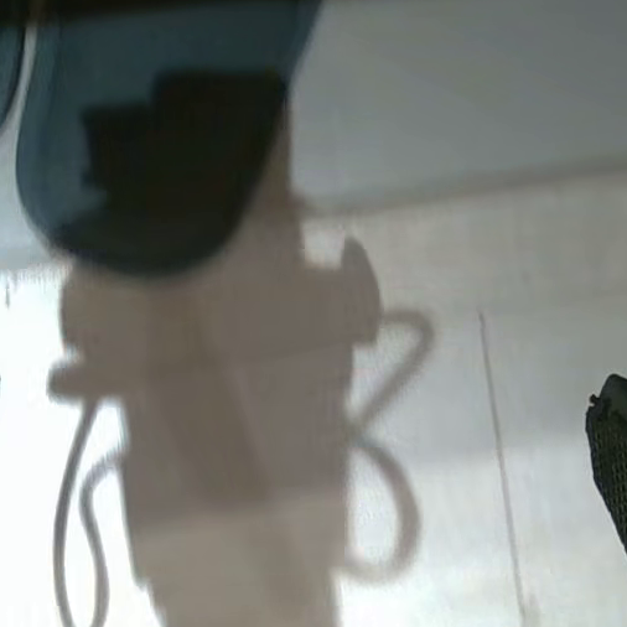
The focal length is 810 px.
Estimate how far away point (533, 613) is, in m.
0.425
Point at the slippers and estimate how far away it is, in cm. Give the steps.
Pixel: (159, 156)
Edge pixels: (29, 83), (277, 134)
Span in pixels = sqrt((277 - 29)^2 + (134 - 83)^2) = 253 px
Actual span ≈ 8.7 cm
Depth = focal length * actual span / span in pixels = 810 * 8.7 / 253 = 27.9 cm
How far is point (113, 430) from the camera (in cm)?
37.5
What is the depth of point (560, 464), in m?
0.421
